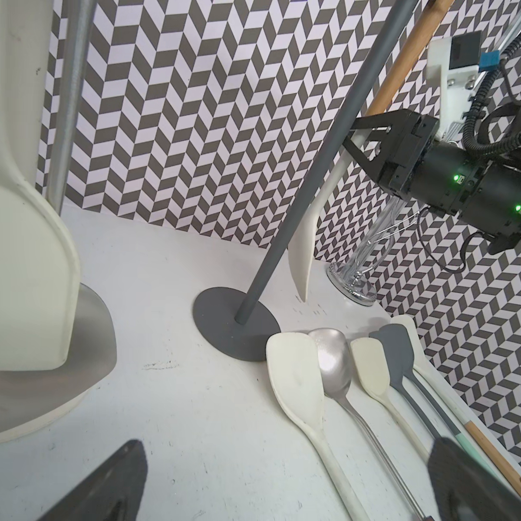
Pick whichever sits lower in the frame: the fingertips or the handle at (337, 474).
the handle at (337, 474)
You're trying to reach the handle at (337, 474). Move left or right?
right
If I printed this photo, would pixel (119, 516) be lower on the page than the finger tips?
yes
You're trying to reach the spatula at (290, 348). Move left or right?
right
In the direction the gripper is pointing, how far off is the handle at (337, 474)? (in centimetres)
13.4
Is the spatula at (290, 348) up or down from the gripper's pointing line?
down
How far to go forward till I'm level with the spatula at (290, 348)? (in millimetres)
246
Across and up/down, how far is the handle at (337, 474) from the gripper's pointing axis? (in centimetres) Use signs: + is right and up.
6.8, -23.4
